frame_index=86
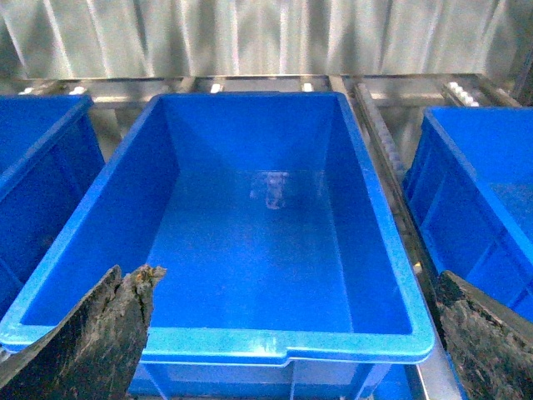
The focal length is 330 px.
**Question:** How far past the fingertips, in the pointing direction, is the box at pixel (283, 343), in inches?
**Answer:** 3.3 inches or so.

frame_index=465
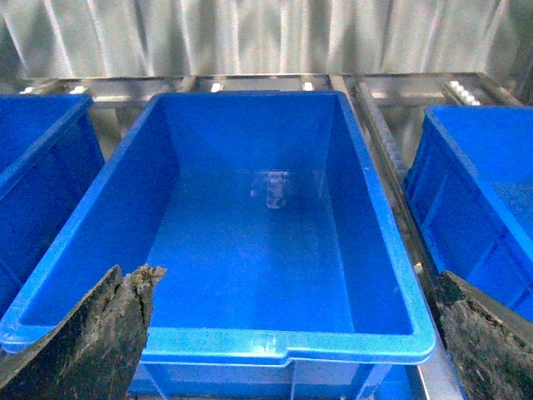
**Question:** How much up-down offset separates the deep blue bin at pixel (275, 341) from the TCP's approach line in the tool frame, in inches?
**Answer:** Nudge it 5.5 inches down.

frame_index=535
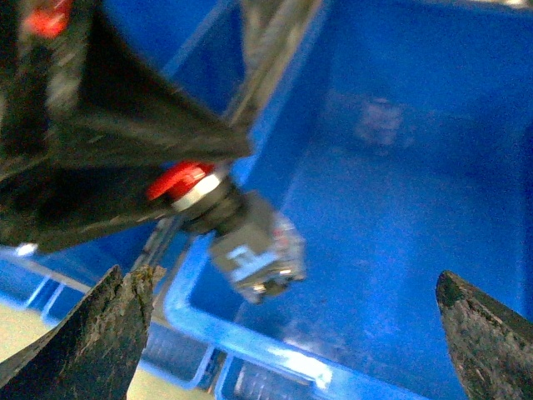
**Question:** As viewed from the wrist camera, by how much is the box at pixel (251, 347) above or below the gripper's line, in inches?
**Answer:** Jog 4.5 inches down.

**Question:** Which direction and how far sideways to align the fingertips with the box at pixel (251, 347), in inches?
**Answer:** I'd say 0.7 inches left.

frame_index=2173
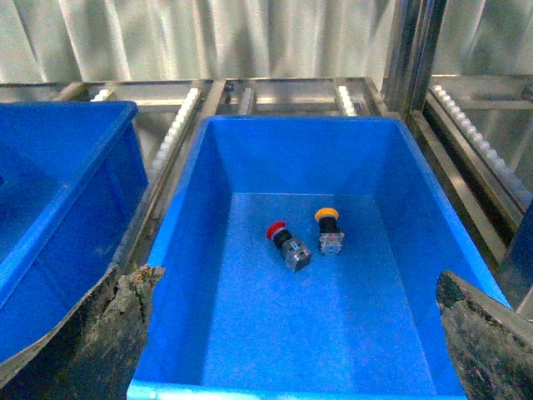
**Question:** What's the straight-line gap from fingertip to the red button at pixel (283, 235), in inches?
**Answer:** About 17.5 inches straight-line.

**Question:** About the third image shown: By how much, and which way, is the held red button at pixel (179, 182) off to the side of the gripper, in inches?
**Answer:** Roughly 1.7 inches left.

